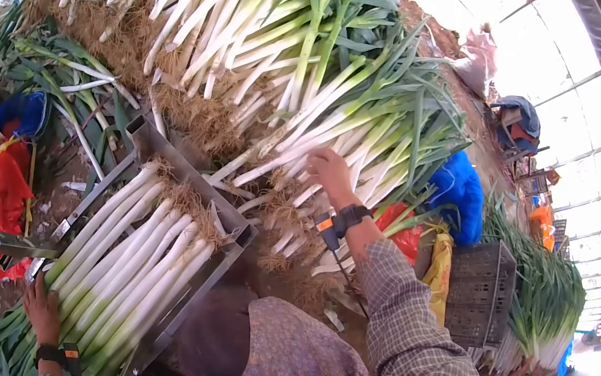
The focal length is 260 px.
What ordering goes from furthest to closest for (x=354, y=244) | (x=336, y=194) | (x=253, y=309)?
(x=336, y=194) > (x=354, y=244) > (x=253, y=309)

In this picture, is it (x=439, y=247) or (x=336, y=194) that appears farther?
(x=439, y=247)

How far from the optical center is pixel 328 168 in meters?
0.50

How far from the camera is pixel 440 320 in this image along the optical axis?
0.78 meters

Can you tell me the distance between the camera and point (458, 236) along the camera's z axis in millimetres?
1040

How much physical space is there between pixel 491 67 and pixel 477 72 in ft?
0.54

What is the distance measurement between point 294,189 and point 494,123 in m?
2.30

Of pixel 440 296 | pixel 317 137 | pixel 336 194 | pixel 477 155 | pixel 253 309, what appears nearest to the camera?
pixel 253 309

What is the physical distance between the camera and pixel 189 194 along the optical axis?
461mm

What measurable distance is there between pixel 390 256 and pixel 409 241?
0.65m

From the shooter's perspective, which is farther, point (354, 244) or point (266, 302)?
point (354, 244)

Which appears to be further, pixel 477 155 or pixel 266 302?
pixel 477 155

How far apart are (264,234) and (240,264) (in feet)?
0.35

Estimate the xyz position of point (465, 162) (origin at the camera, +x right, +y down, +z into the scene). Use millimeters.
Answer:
(824, -125, 1085)

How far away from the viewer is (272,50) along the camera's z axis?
0.57 metres

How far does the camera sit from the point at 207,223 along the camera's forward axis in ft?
1.56

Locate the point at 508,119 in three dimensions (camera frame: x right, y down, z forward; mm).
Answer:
(1665, -547, 1483)

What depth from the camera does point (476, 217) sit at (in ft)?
3.37

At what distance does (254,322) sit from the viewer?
28.9 cm

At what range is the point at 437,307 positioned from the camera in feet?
2.53

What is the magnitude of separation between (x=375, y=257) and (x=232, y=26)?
21.01 inches

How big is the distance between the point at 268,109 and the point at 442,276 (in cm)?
85.7

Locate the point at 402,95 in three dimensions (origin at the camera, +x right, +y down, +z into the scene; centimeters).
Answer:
(31.3, -28.0, 70.1)
